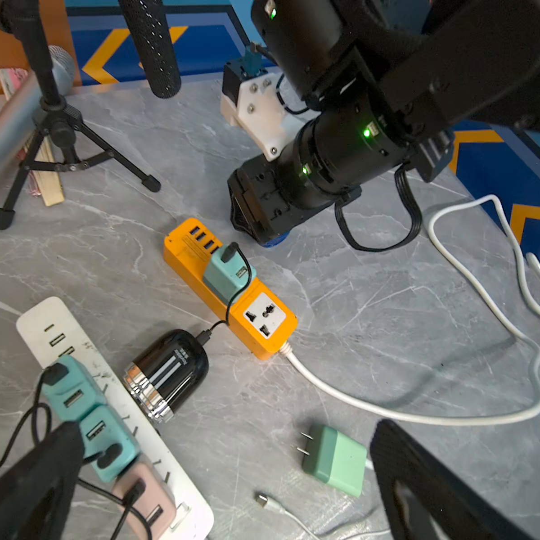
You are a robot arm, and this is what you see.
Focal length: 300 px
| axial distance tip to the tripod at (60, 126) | 9.6 in |
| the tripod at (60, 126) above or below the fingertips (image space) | above |
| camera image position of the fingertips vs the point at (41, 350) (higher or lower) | lower |
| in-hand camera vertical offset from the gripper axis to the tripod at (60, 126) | 2.7 in up |
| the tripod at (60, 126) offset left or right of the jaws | 6.2 in to the left |
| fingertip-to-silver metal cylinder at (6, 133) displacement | 9.4 in to the left; 2.3 in up; 11.3 in forward |
